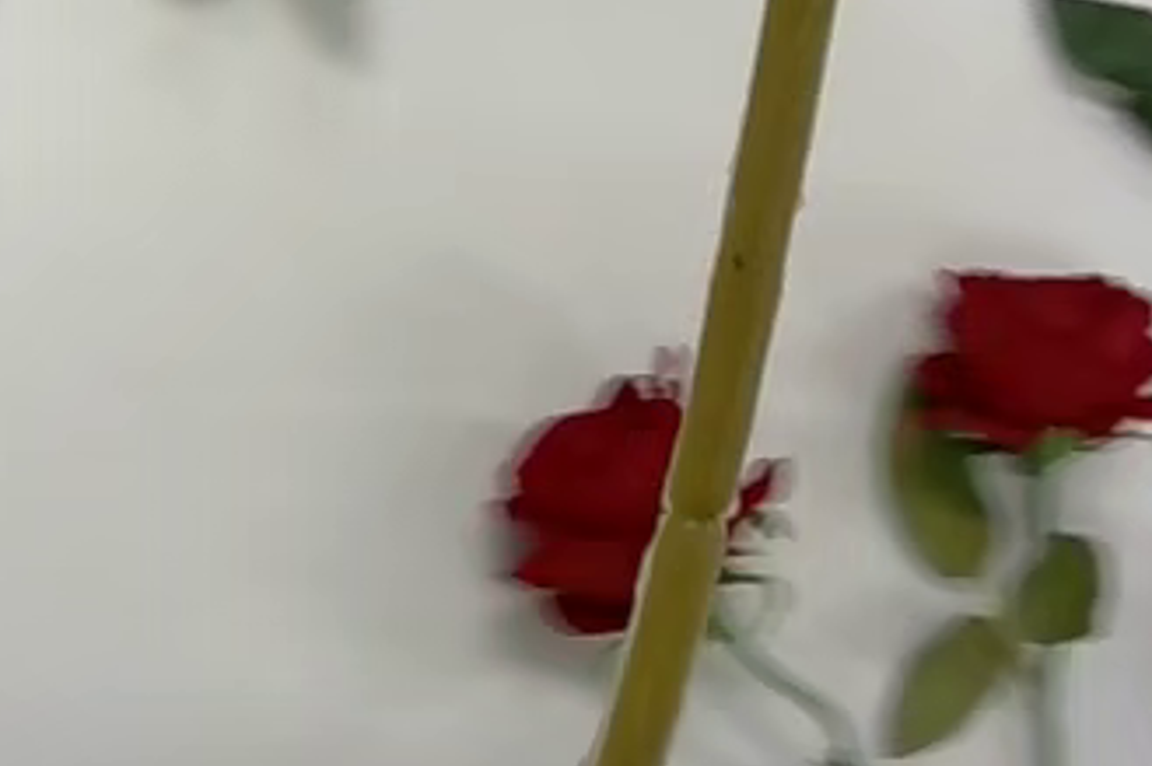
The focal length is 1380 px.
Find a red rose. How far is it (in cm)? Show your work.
Position in the image: (1017, 365)
Endpoints: (1052, 278), (1052, 435)
Size in pixels = 435 - 278 = 157 px
Real size ~ 5.4 cm
Distance from the camera = focal length * real size / size in pixels = 1380 * 5.4 / 157 = 47.5 cm
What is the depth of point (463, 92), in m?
0.504
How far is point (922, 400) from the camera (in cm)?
50.2
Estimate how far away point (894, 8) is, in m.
0.585
